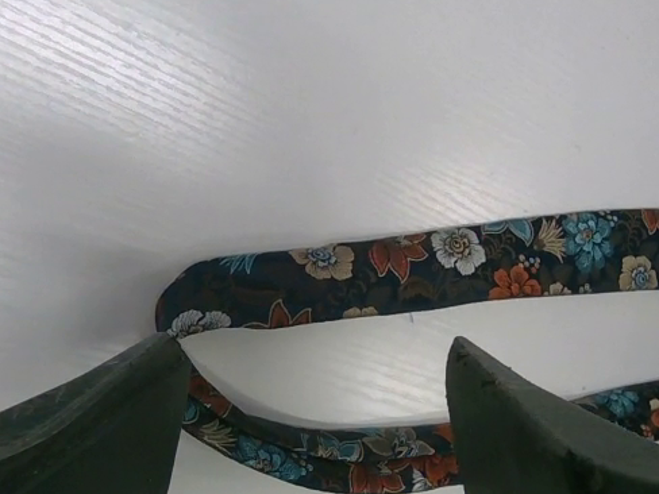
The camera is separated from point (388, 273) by 23.8 cm.
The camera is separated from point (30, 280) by 19.1 cm.
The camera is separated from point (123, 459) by 10.4 cm.
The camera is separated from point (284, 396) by 23.6 cm.
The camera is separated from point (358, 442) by 25.2 cm.
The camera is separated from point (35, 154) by 18.6 cm.
